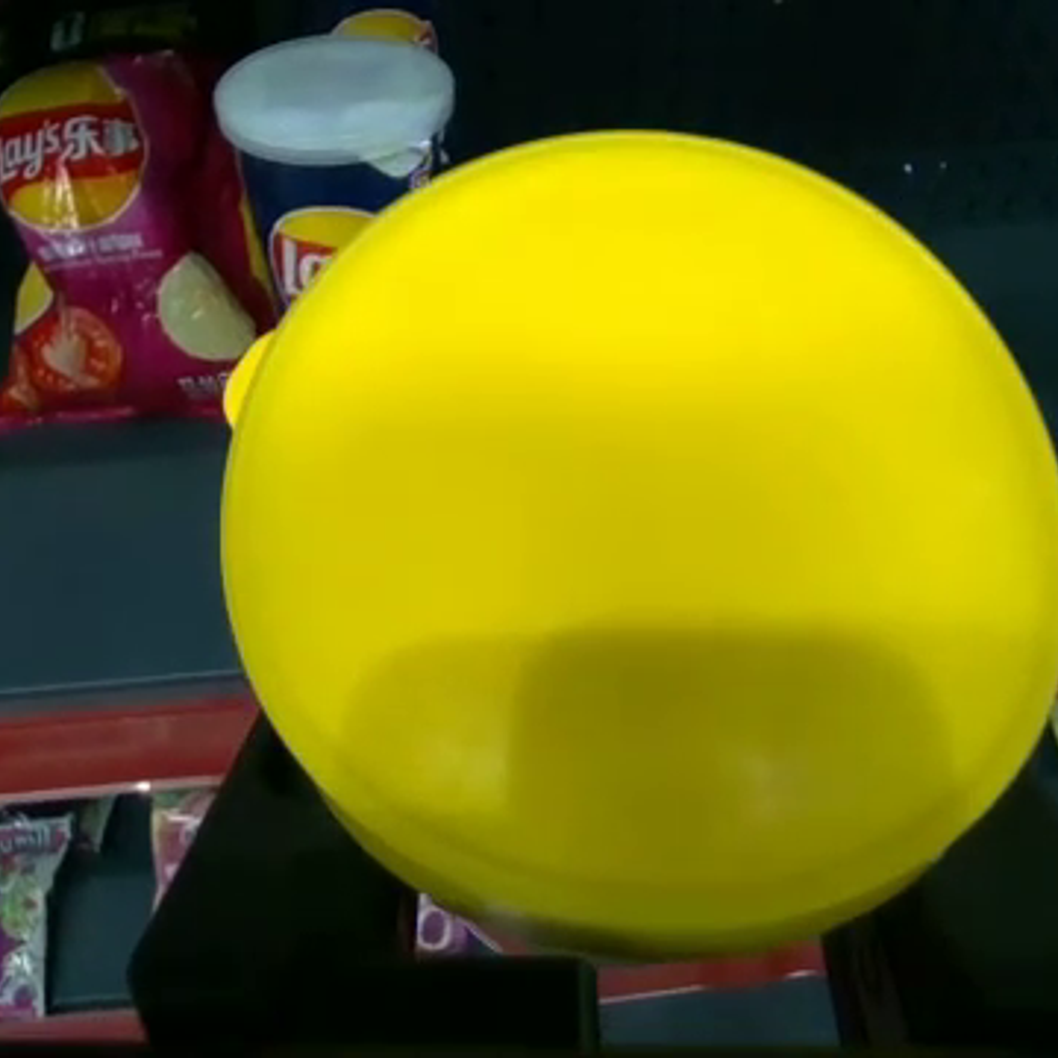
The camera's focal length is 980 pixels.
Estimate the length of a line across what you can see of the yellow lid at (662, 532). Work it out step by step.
Real size: about 6.3 cm
Endpoints: (359, 836), (936, 259)
Apparent size = sqrt((936 - 359)^2 + (836 - 259)^2) = 816 px
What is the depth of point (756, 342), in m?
0.073
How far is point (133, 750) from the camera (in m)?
0.391
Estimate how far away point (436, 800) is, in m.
0.065
